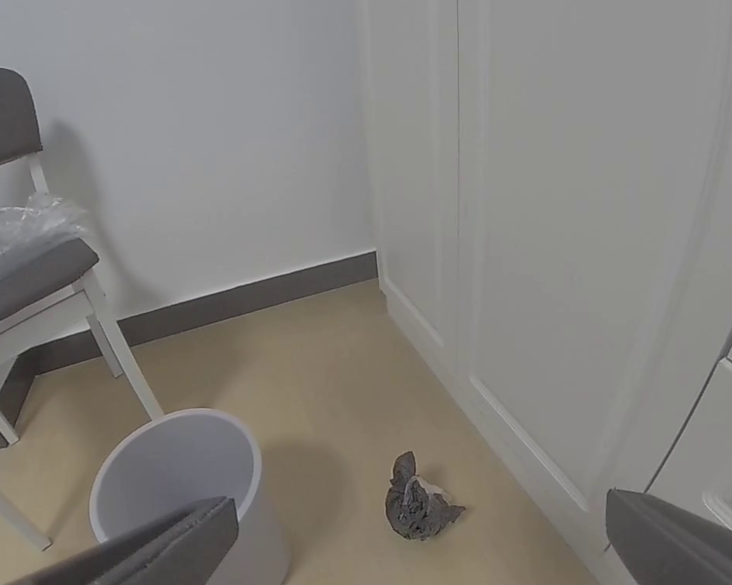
Which is closer: the surface at (447, 257), the surface at (601, 377)?
=> surface at (601, 377)
Which is closer: the surface at (404, 527), the surface at (216, 120)?
=> surface at (404, 527)
Which is closer: the surface at (102, 220), the surface at (78, 240)?
=> surface at (78, 240)
